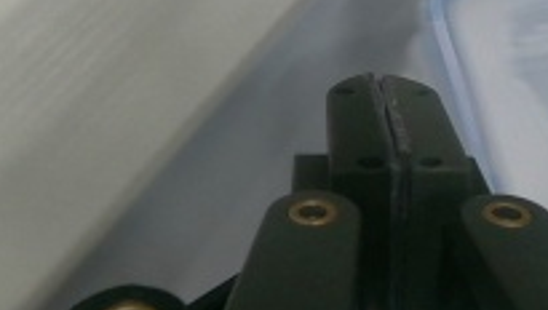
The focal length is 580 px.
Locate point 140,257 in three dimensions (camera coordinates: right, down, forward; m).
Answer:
(-0.037, 0.029, 0.170)

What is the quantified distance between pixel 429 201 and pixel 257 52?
104 millimetres

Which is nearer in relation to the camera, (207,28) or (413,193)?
(413,193)

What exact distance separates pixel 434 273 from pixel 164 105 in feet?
0.35

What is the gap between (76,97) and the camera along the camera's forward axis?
0.573 feet

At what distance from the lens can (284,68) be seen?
0.621 ft

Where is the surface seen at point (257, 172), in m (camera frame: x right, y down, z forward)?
(-0.004, 0.005, 0.177)

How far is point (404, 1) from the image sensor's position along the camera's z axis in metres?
0.20

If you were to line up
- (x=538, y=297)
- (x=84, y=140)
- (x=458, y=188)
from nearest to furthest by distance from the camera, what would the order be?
(x=538, y=297), (x=458, y=188), (x=84, y=140)

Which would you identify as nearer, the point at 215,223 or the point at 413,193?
the point at 413,193

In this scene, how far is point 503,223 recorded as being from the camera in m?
0.07

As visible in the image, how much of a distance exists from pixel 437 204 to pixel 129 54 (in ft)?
0.40

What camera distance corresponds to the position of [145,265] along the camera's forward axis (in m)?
0.17

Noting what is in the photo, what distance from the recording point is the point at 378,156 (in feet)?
0.30

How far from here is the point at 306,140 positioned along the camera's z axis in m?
0.18

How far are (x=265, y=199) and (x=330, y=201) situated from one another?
92 millimetres

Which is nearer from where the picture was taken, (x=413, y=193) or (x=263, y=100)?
(x=413, y=193)

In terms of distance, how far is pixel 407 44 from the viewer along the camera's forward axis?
18.9cm

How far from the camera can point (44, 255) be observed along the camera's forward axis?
159 millimetres

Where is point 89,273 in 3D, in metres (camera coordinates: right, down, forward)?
(-0.050, 0.033, 0.167)

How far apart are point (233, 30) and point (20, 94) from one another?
0.07m

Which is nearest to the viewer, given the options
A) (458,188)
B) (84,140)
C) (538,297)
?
(538,297)
